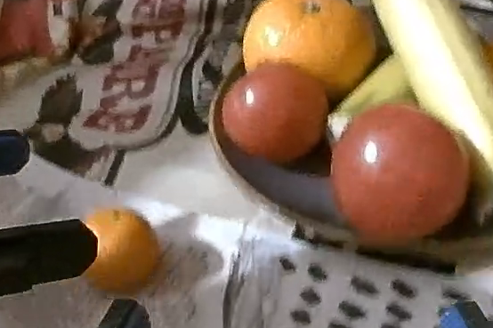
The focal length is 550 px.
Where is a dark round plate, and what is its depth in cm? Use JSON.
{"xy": [300, 188], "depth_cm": 23.6}
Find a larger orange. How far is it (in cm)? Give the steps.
Pixel: (315, 31)
Opposite edges: (250, 17), (373, 62)
Span in pixels = sqrt((373 - 250)^2 + (62 - 17)^2) = 131 px
Real span: about 6.5 cm
Depth = focal length * real span / span in pixels = 550 * 6.5 / 131 = 27.3 cm
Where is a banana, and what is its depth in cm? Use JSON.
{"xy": [453, 84], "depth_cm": 20.5}
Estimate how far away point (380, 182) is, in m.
0.179
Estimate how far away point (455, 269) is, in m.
0.209
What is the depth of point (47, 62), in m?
0.361
